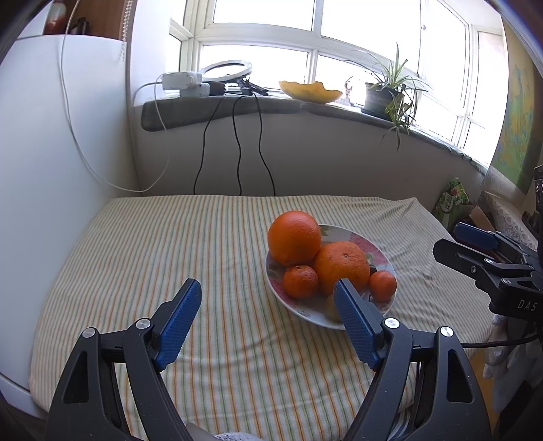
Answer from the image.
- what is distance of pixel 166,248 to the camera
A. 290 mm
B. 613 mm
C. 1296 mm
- A
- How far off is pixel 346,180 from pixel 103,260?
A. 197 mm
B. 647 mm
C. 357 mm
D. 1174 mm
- B
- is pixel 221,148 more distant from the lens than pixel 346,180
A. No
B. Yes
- A
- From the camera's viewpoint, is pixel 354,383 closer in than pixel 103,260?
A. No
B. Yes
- B
